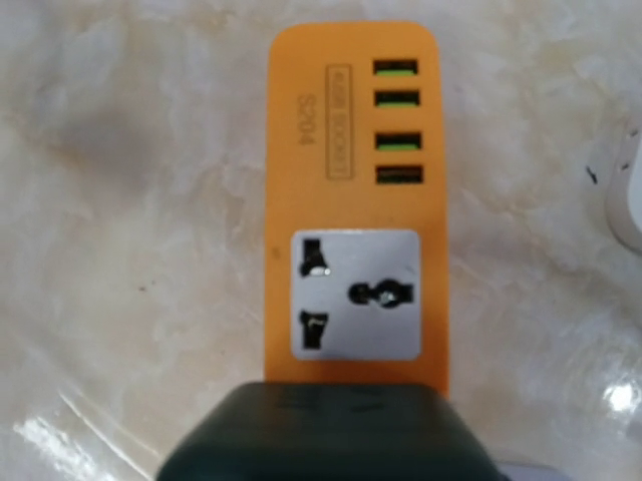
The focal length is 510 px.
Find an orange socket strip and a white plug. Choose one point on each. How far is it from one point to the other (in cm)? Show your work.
Orange socket strip: at (355, 124), depth ≈ 13.6 cm
White plug: at (625, 189), depth ≈ 14.8 cm
Difference in the image plane ≈ 8.9 cm
Depth difference = 14.8 − 13.6 = 1.2 cm
Total distance = √(difference in the image plane² + depth difference²) = √(8.9² + 1.2²) = 9.0 cm
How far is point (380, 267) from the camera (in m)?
0.131
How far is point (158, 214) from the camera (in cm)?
17.1
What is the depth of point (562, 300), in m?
0.158
